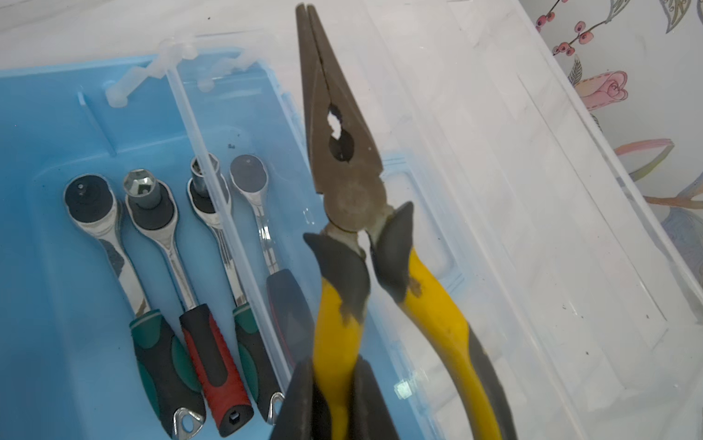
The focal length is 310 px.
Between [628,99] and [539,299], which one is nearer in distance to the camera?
[539,299]

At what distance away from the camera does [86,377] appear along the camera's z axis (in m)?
0.166

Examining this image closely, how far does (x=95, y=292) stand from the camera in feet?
0.578

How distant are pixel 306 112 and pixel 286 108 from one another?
0.306 feet

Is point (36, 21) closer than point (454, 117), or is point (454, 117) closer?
point (36, 21)

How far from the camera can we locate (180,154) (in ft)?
0.703

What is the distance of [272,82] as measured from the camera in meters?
0.180

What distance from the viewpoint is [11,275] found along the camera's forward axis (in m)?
0.139

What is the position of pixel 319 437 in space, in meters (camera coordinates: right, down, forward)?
(-0.008, 0.052, 0.083)

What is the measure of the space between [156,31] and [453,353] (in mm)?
296

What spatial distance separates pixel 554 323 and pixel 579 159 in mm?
210

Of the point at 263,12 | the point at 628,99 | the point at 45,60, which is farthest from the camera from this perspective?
the point at 628,99

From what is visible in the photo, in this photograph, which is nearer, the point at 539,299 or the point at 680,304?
the point at 539,299

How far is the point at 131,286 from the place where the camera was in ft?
0.581

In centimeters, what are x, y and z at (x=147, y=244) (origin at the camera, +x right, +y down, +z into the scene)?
(-13.0, 1.4, 19.1)

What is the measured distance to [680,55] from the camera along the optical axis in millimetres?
404

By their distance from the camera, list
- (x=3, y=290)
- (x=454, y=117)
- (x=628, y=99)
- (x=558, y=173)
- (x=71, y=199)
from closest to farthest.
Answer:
1. (x=3, y=290)
2. (x=71, y=199)
3. (x=454, y=117)
4. (x=558, y=173)
5. (x=628, y=99)

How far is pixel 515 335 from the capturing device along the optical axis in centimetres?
28.7

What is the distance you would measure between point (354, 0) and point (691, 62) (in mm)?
420

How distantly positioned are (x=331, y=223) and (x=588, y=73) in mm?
576

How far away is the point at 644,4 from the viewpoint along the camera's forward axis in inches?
16.41

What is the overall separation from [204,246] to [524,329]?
0.276 m

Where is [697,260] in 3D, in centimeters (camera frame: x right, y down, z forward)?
(45.5, 4.9, 44.3)
